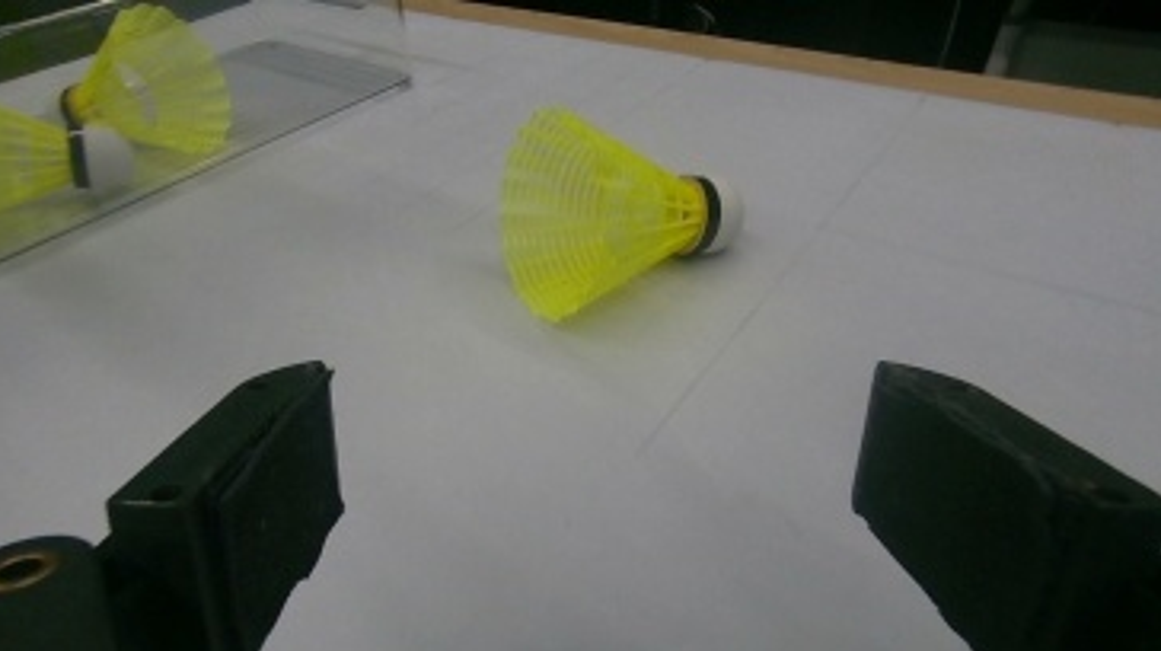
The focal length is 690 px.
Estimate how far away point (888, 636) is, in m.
0.144
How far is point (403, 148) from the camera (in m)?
0.329
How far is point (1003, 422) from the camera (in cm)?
8.2
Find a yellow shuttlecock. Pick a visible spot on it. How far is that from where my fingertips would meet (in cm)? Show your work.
Where the fingertips would meet: at (595, 436), depth ≈ 11.2 cm
Yellow shuttlecock: at (151, 90), depth ≈ 28.7 cm
Forward = object depth − fingertip depth = 28.7 − 11.2 = 17.5 cm
Right of the fingertips ≈ -17.1 cm
Down from the fingertips ≈ -13.1 cm
Total distance = √(forward² + right² + down²) = √(17.5² + (-17.1)² + (-13.1)²) = 27.8 cm
